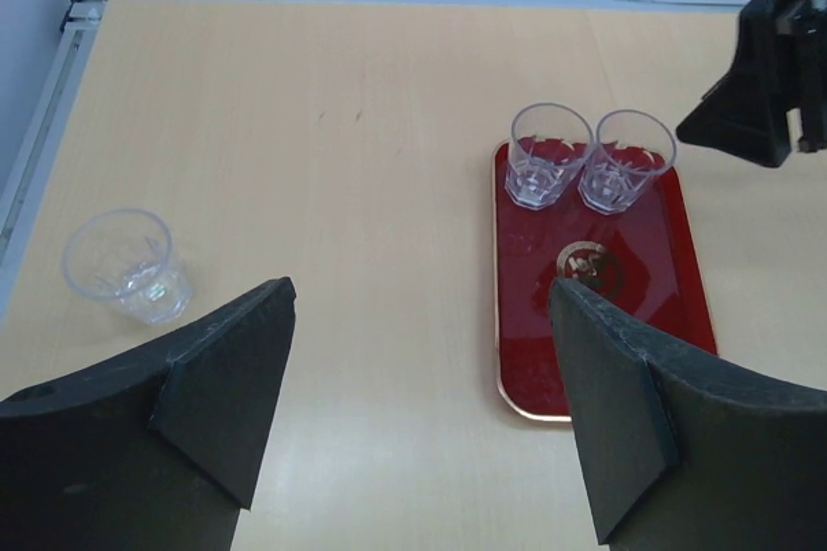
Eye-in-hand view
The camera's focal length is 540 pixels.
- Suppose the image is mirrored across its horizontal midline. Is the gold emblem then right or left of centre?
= right
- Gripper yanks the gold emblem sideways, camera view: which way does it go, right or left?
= left
